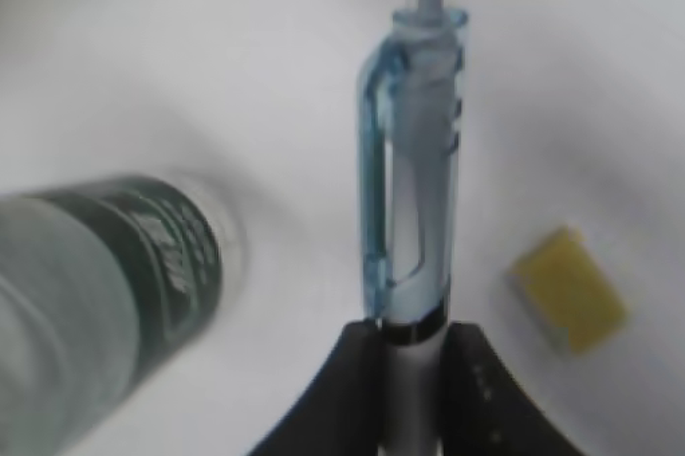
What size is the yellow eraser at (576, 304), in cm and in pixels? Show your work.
Actual size ≈ 3.9 cm
Opposite edges: (538, 246), (601, 341)
Apparent size = √((601 − 538)² + (341 − 246)²) = 114 px
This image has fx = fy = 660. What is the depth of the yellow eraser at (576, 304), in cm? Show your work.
Depth = focal length × actual size ÷ apparent size = 660 × 3.9 ÷ 114 = 22.6 cm
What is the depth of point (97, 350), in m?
0.145
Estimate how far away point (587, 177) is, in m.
0.217
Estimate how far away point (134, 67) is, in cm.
22.8
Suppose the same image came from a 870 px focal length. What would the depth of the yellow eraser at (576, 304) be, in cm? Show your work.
Depth = focal length × actual size ÷ apparent size = 870 × 3.9 ÷ 114 = 29.8 cm
